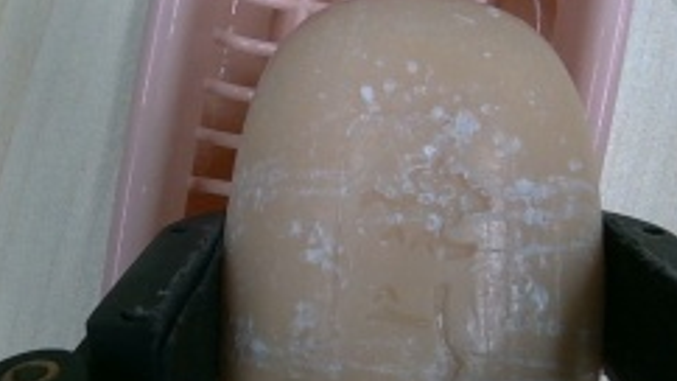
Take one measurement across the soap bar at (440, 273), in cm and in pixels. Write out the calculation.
Actual size ≈ 5.1 cm
Edges: (225, 273), (600, 273)
Apparent size = 600 − 225 = 375 px
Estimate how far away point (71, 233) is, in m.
0.141
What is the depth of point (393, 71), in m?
0.079
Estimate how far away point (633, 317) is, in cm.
8.2
